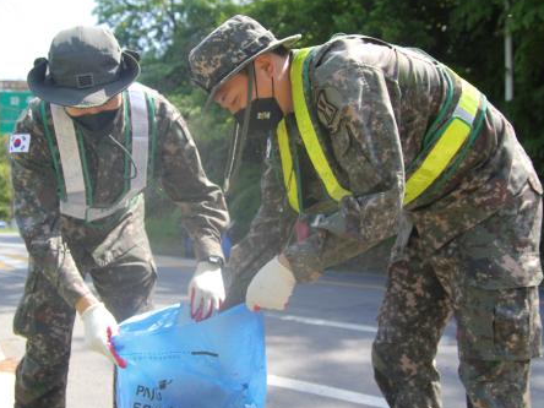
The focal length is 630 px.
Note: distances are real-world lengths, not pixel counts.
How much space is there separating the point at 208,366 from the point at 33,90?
1097mm

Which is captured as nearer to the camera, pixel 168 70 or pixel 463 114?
pixel 463 114

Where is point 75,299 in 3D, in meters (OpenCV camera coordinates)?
(-0.65, 0.32, 2.06)

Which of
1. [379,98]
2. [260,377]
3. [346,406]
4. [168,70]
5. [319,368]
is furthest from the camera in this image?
[168,70]

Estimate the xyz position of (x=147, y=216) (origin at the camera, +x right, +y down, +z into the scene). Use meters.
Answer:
(-4.21, 0.41, 21.14)

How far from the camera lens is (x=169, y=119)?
241cm

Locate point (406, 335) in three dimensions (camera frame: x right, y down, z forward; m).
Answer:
(0.46, 0.45, 2.19)

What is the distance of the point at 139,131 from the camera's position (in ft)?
7.60

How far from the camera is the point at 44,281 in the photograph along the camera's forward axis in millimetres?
2328

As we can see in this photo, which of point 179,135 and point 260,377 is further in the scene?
point 179,135

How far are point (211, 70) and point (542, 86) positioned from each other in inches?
390

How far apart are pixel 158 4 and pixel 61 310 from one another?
25.6 m

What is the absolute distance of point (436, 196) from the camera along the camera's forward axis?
195cm

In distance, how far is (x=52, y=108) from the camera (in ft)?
7.32

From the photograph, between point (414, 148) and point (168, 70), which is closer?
point (414, 148)

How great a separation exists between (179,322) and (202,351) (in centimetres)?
13

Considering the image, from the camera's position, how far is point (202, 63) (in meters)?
1.86

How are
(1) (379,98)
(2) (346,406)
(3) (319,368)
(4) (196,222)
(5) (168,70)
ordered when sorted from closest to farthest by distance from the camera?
1. (1) (379,98)
2. (4) (196,222)
3. (2) (346,406)
4. (3) (319,368)
5. (5) (168,70)

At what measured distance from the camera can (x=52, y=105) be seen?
224cm

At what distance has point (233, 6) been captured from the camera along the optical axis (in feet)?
60.6

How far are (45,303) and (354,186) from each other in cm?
130

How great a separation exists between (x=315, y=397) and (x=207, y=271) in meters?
1.78

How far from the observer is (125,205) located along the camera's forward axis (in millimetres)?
2465
